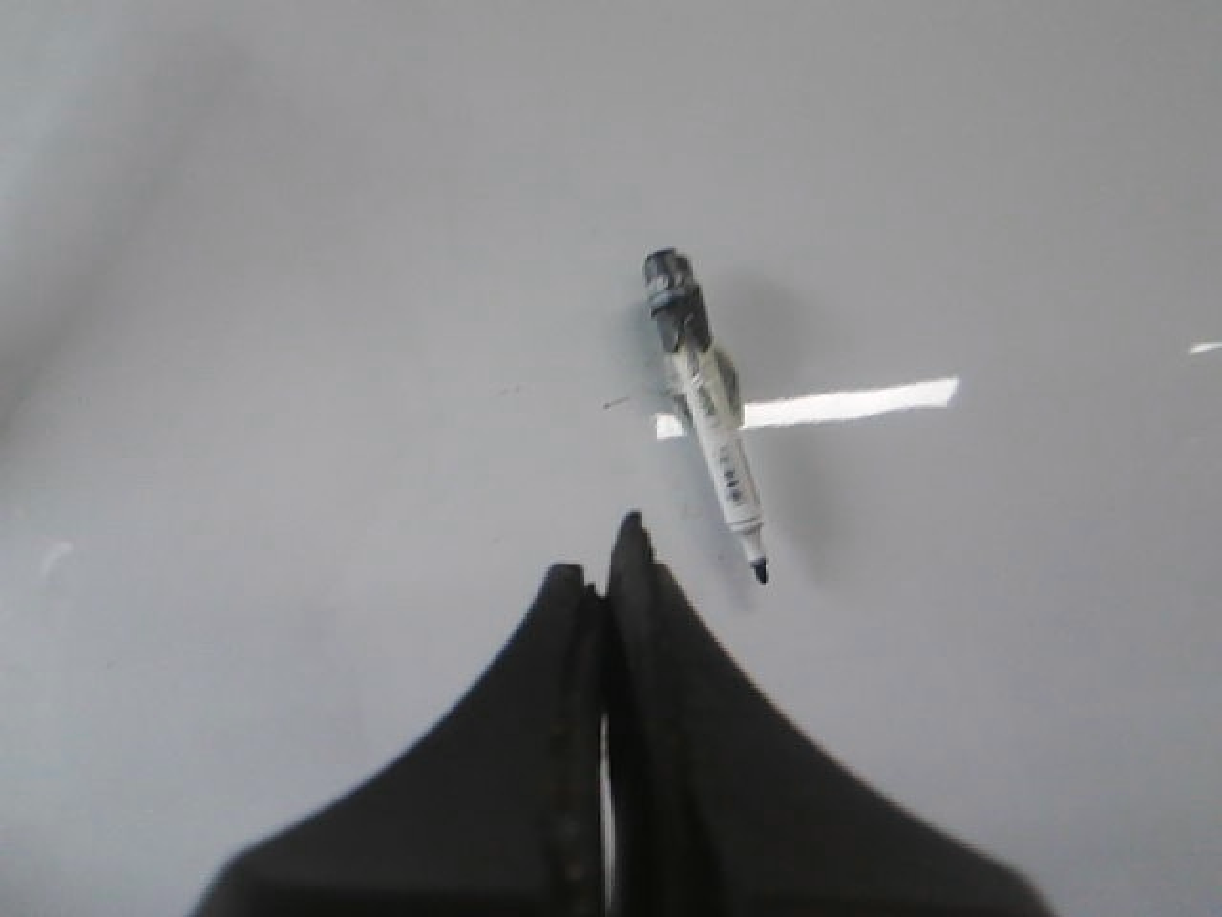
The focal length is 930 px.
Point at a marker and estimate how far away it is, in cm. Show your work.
Position in the image: (701, 371)
Edge pixels: (653, 253), (761, 531)
Span in pixels = √((761 − 653)² + (531 − 253)²) = 298 px
Actual span ≈ 11.7 cm
Depth = focal length × actual span ÷ span in pixels = 930 × 11.7 ÷ 298 = 36.5 cm
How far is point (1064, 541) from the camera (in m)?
0.382
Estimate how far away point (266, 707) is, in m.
0.379
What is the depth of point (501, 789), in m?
0.068
